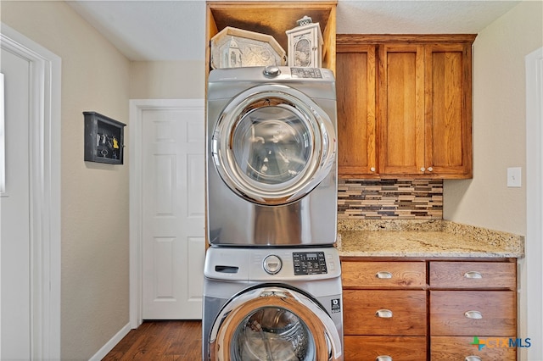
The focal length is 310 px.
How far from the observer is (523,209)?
5.73ft

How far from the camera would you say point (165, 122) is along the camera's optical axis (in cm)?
285

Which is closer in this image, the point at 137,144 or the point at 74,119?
the point at 74,119

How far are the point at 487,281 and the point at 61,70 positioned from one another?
9.04ft

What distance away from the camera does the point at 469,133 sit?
2.18 metres

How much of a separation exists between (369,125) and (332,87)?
711mm

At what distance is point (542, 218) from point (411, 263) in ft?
2.38

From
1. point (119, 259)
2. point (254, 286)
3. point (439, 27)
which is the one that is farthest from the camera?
point (119, 259)

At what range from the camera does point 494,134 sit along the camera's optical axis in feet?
6.46

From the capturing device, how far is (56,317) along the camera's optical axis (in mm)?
1809

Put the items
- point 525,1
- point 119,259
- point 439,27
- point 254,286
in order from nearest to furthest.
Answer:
1. point 254,286
2. point 525,1
3. point 439,27
4. point 119,259

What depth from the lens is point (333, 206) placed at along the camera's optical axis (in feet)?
5.10

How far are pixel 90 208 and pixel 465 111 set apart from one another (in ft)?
8.89

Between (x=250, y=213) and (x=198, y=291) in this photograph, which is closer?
(x=250, y=213)

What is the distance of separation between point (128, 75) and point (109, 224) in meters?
1.32

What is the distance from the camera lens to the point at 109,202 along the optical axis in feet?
7.86

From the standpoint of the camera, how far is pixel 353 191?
2.47m

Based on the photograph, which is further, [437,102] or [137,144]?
[137,144]

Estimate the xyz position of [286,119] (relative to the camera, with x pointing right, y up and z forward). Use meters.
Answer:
(0.08, 0.31, 1.57)

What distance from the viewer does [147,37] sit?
230cm

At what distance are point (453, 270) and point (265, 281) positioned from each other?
1099mm

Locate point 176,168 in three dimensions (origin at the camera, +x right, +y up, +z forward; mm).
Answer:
(-884, 114, 2857)

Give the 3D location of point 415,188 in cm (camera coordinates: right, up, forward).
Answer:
(114, -6, 246)
